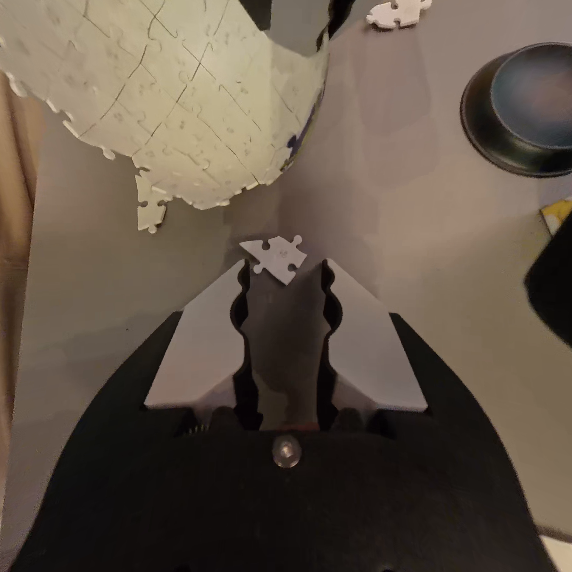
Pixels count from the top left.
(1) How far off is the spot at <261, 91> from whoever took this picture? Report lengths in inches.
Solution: 5.9
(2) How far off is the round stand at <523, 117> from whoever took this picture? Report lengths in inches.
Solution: 5.7
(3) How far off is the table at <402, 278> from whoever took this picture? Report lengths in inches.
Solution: 5.9
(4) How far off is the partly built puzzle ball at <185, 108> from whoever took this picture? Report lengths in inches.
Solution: 6.3
